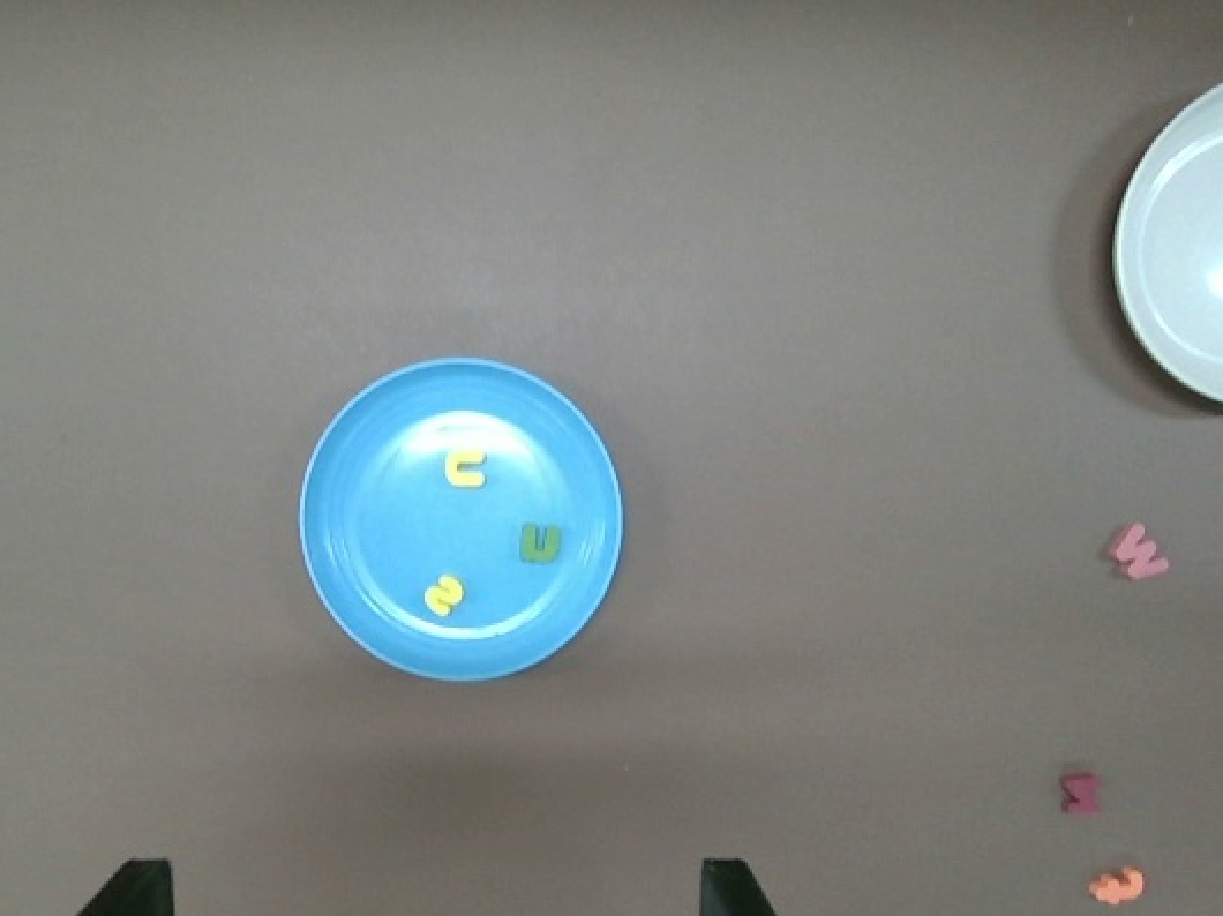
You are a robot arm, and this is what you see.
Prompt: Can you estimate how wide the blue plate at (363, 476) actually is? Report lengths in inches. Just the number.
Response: 7.8

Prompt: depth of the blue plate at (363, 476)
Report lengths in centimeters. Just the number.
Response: 56.1

